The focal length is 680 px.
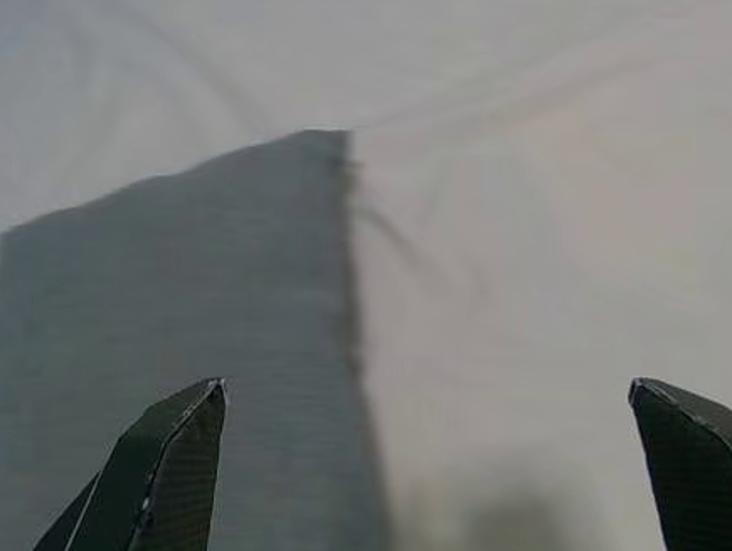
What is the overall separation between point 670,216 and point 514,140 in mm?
126

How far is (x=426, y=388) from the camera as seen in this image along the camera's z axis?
1.325ft

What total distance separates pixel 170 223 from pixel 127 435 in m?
0.329

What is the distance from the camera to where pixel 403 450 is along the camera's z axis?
0.387 meters

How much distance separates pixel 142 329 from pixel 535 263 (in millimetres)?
240

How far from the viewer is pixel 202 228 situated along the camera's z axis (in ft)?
1.289

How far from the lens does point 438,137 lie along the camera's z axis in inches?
20.58

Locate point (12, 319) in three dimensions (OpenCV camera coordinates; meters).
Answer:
(-0.212, 0.027, 0.410)

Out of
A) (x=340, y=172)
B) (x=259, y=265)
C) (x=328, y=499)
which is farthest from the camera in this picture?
(x=340, y=172)

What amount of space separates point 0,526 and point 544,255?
1.112 feet

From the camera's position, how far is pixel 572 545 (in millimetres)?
333

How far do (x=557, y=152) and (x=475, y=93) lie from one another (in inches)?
3.72

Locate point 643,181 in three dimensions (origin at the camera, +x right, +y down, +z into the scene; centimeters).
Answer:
(18.2, -6.1, 44.9)

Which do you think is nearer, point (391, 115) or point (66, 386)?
point (66, 386)

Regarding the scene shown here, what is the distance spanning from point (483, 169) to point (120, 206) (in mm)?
247

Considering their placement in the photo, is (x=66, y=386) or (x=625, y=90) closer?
(x=66, y=386)

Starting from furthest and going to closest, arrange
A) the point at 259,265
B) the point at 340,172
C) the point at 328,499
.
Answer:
the point at 340,172, the point at 259,265, the point at 328,499

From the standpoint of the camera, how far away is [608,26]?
1.803ft

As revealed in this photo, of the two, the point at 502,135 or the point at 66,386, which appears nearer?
the point at 66,386

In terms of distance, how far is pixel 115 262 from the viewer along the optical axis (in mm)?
394

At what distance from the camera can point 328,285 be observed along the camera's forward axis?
14.64 inches

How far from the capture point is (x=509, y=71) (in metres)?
0.546

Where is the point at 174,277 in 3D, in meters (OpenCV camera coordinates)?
(-0.104, 0.001, 0.372)
